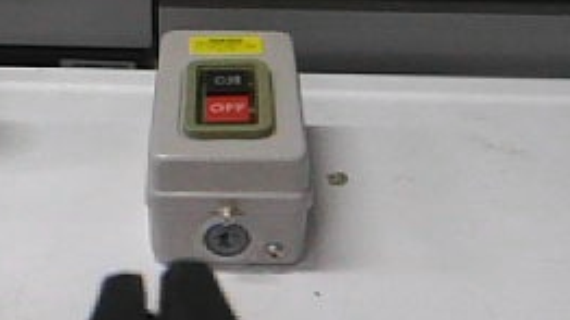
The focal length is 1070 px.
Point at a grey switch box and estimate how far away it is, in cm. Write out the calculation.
Location: (229, 192)
Endpoints: (149, 148), (307, 148)
Apparent span = 307 - 149 = 158 px
Actual span ≈ 5.7 cm
Depth = focal length × actual span / apparent span = 1070 × 5.7 / 158 = 38.6 cm
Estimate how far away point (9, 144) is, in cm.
48.0
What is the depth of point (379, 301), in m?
0.385
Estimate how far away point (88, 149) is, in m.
0.478
